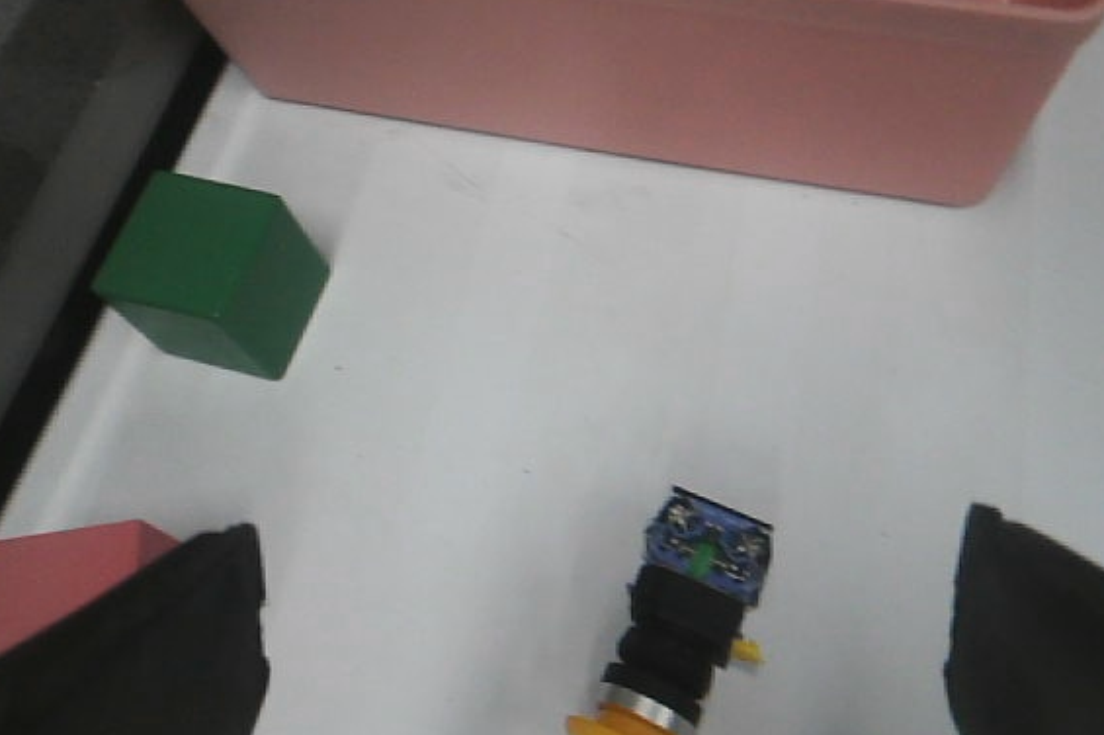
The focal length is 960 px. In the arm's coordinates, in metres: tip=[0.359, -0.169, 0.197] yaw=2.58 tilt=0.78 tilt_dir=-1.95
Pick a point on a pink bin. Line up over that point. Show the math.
Pink bin: pixel (876, 67)
Where the gripper would land: (676, 723)
Error right in the picture: about 0.063 m
Error up in the picture: about 0.180 m
Picture right, in the arm's axes = (cos(yaw), sin(yaw)) = (cos(2.58), sin(2.58)) = (-0.846, 0.533)
Picture up, in the arm's axes = (-sin(yaw), cos(yaw)) = (-0.533, -0.846)
Move = error right * picture right + error up * picture up = 0.063 * (-0.846, 0.533) + 0.180 * (-0.533, -0.846) = (-0.149, -0.119) m
Goal = tip + move = (0.359, -0.169) + (-0.149, -0.119) = (0.210, -0.288) m
Length of the move = sqrt((-0.149)^2 + (-0.119)^2) = 0.191 m
Lined up to begin with (within 0.02 m)? 0.191 >= 0.02, so no
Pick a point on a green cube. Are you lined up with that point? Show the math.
Green cube: pixel (212, 268)
Where the gripper would land: (676, 723)
Error right in the picture: about -0.144 m
Error up in the picture: about 0.131 m
Picture right, in the arm's axes = (cos(yaw), sin(yaw)) = (cos(2.58), sin(2.58)) = (-0.846, 0.533)
Picture up, in the arm's axes = (-sin(yaw), cos(yaw)) = (-0.533, -0.846)
Move = error right * picture right + error up * picture up = -0.144 * (-0.846, 0.533) + 0.131 * (-0.533, -0.846) = (0.052, -0.188) m
Goal = tip + move = (0.359, -0.169) + (0.052, -0.188) = (0.411, -0.357) m
Length of the move = sqrt(0.052^2 + (-0.188)^2) = 0.195 m
Lined up (within 0.02 m)? 0.195 >= 0.02, so no
